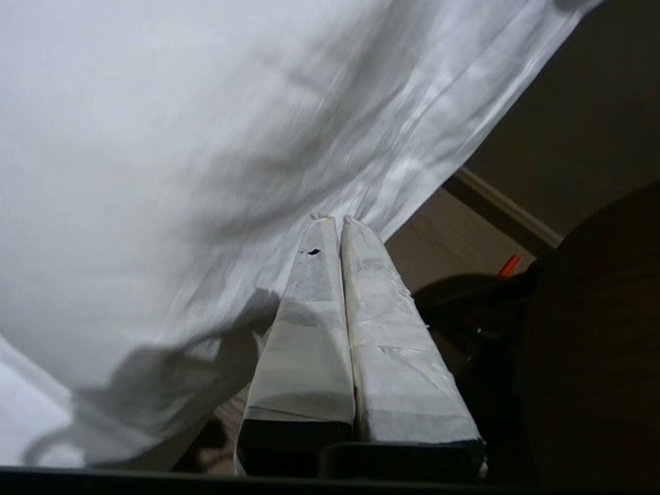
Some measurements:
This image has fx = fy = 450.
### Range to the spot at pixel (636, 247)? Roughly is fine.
305 mm.

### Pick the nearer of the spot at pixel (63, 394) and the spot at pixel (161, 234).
The spot at pixel (161, 234).

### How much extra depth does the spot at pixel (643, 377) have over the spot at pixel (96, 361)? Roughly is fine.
97 mm.

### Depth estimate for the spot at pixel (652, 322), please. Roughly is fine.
266 mm.

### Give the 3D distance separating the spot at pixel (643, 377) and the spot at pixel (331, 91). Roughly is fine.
238 mm.

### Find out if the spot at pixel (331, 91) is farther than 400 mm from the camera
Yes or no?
No.

